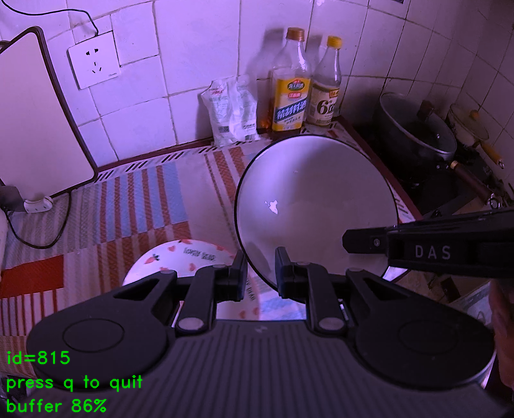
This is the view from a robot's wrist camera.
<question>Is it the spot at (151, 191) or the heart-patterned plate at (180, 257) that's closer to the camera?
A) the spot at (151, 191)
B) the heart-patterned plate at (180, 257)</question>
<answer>B</answer>
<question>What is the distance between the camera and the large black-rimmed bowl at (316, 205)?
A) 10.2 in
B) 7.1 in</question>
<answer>B</answer>
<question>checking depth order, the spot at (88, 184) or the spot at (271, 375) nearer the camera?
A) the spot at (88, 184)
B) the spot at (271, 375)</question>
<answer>B</answer>
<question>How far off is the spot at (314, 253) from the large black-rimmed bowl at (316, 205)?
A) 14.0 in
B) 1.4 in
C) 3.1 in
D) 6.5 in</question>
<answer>B</answer>
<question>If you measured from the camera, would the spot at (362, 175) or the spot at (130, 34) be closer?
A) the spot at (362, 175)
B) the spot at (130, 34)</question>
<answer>A</answer>
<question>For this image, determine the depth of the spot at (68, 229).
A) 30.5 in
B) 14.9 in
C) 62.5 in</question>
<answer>B</answer>
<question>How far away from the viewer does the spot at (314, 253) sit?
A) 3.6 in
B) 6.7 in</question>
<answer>B</answer>
